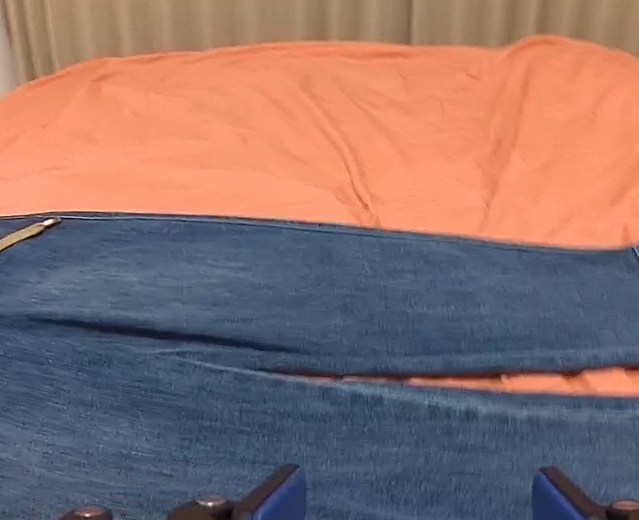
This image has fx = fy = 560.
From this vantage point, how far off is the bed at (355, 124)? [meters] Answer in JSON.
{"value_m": 0.802}
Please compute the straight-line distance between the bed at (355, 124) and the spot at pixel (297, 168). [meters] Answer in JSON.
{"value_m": 0.148}
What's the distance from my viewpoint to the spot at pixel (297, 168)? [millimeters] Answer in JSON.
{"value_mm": 708}
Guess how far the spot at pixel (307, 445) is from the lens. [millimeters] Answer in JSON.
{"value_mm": 358}
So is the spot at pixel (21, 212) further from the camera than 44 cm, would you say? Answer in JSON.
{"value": true}
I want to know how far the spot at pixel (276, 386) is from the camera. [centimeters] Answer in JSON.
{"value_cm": 38.3}
